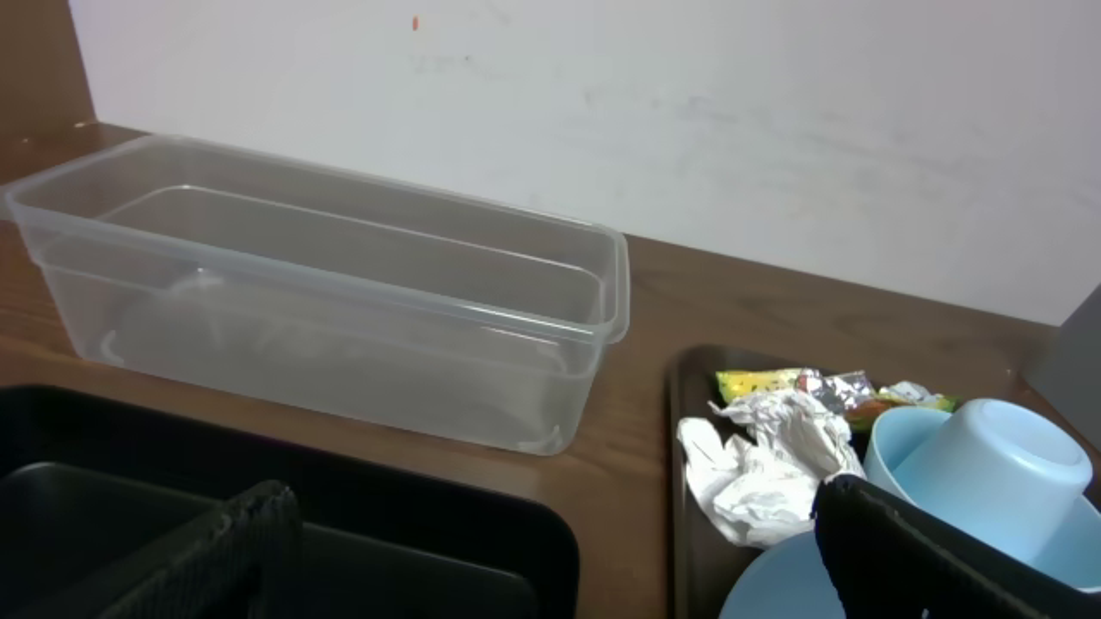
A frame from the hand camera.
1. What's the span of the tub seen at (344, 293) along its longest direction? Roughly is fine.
It's about 29cm long.
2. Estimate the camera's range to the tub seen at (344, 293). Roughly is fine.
About 26cm from the camera.
